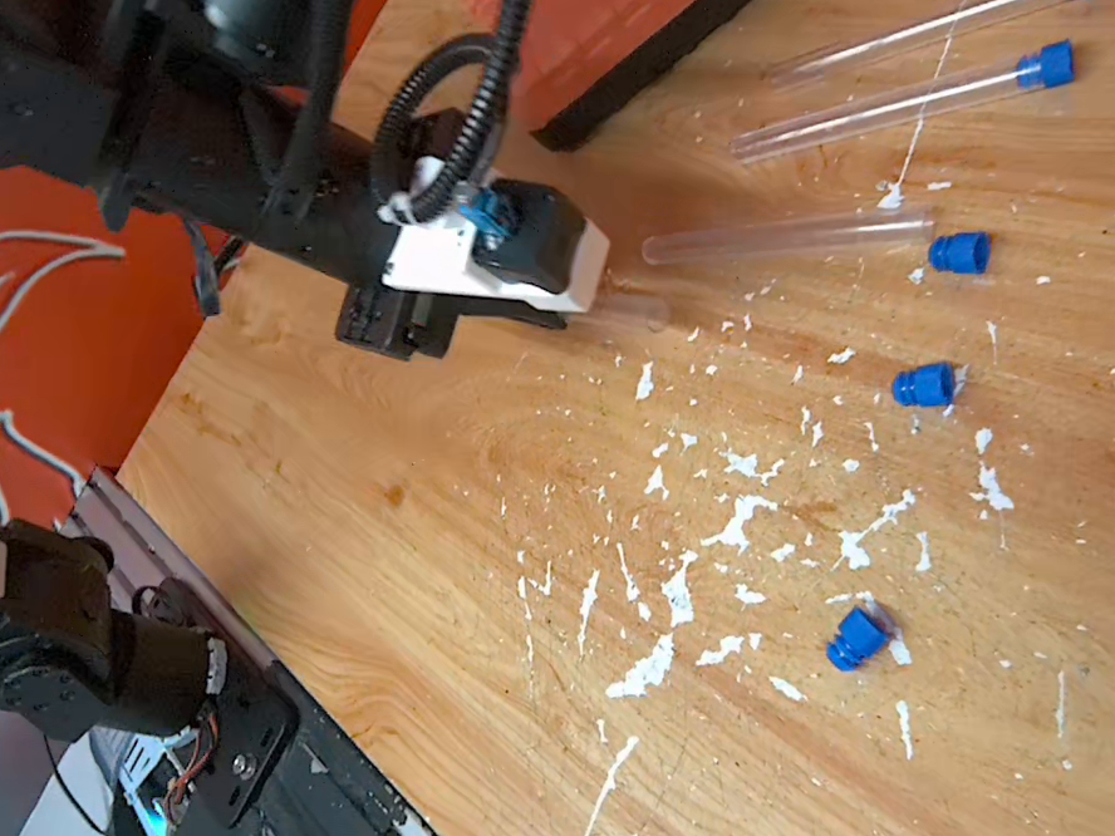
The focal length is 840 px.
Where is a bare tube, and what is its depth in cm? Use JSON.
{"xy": [879, 227], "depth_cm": 37.7}
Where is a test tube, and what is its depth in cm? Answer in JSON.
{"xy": [1039, 70], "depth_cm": 35.8}
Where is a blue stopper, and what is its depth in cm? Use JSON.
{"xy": [922, 389], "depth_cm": 33.4}
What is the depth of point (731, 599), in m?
0.360
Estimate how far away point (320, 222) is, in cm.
34.2
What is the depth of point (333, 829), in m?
0.443
